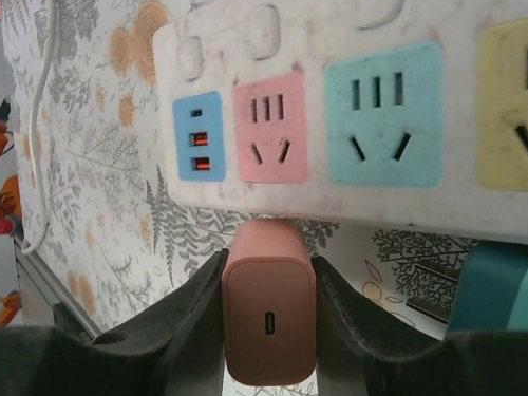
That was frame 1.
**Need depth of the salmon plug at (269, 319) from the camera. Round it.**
12 cm

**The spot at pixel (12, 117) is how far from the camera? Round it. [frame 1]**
52 cm

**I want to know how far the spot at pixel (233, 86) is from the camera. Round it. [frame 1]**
15 cm

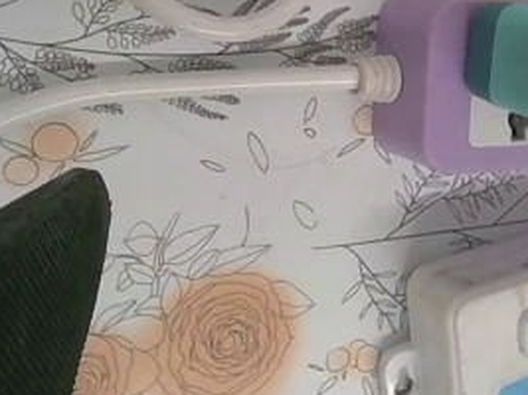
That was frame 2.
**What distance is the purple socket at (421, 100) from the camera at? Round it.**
21 cm

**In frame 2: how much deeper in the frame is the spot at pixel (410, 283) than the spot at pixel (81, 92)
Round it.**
4 cm

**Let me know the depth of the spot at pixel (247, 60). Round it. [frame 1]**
14 cm

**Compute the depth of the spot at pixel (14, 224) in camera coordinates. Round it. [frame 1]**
63 cm

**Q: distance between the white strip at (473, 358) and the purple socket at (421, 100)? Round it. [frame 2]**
8 cm

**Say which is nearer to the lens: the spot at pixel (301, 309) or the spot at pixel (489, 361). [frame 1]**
the spot at pixel (489, 361)

